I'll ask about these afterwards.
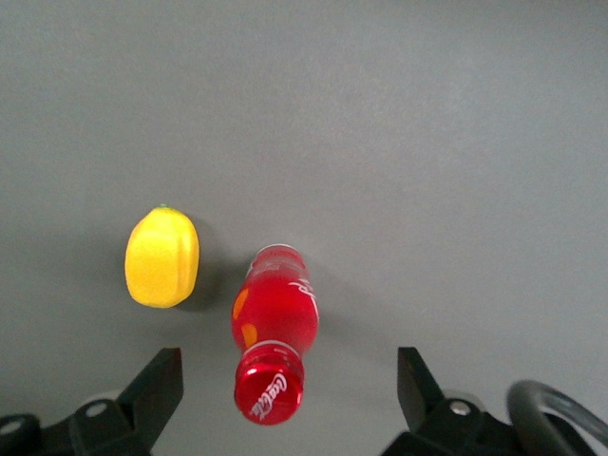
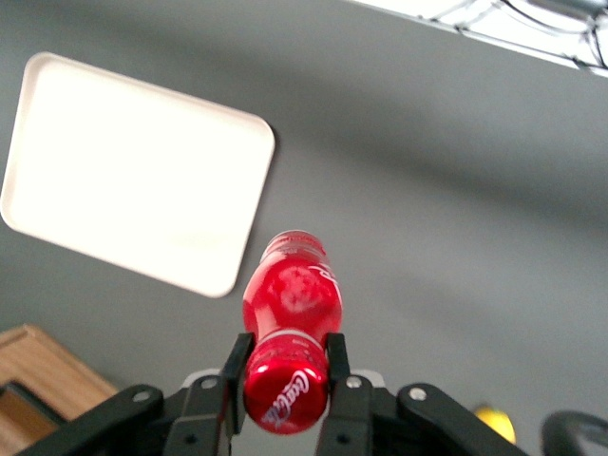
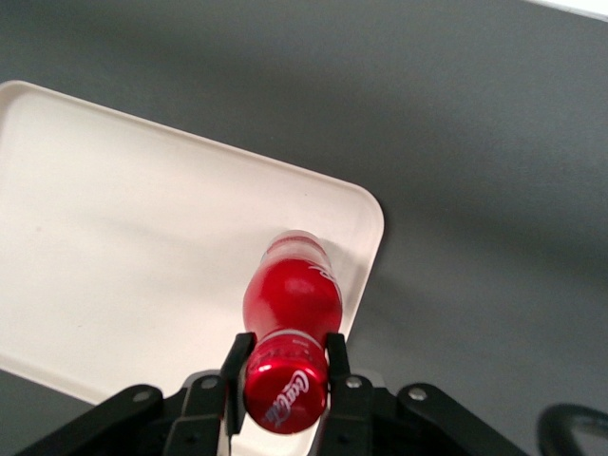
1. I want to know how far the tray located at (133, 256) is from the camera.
34.2cm
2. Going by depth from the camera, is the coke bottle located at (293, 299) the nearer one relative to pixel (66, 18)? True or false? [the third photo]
true
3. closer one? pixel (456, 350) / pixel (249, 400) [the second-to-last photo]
pixel (249, 400)
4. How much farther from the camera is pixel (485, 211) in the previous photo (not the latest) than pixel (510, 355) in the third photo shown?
18.8cm
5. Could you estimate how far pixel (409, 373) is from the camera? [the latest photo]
32.4cm
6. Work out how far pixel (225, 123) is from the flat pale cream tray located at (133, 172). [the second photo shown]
15.5cm
